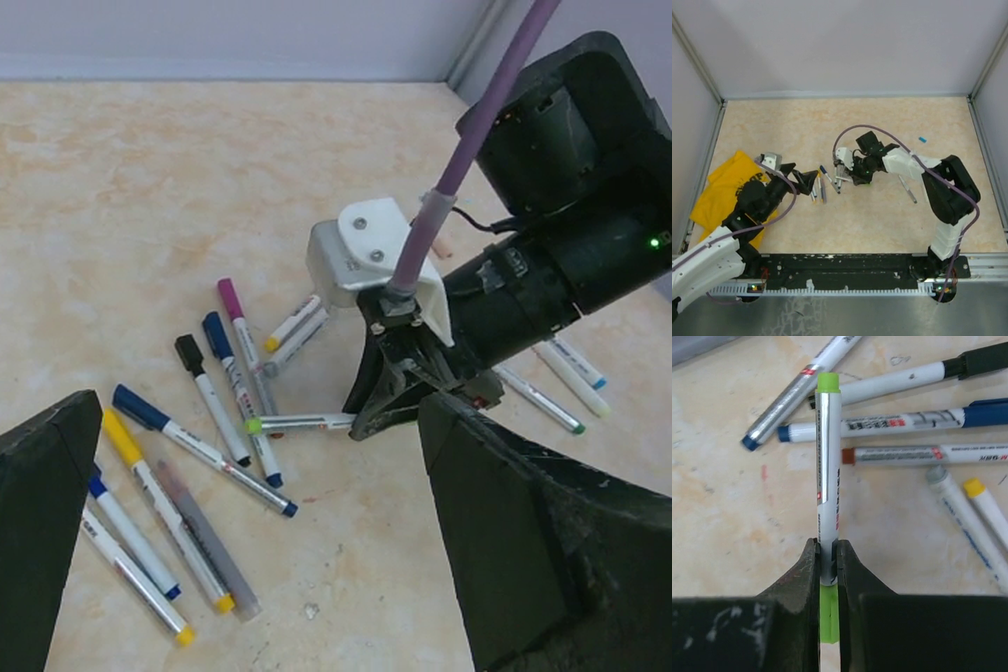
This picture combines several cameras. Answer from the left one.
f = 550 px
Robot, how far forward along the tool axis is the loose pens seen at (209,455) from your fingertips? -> 8.6 centimetres
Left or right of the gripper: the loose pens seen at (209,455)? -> left
